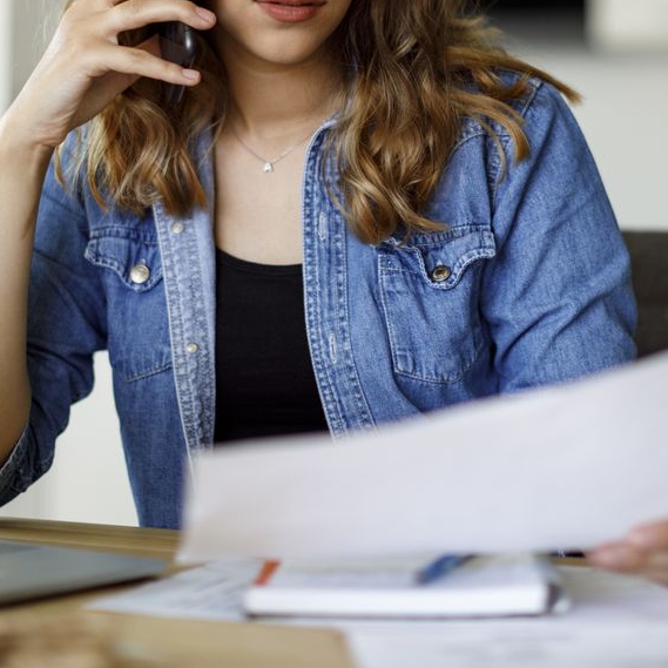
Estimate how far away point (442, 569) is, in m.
0.80
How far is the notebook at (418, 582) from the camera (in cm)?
76.1
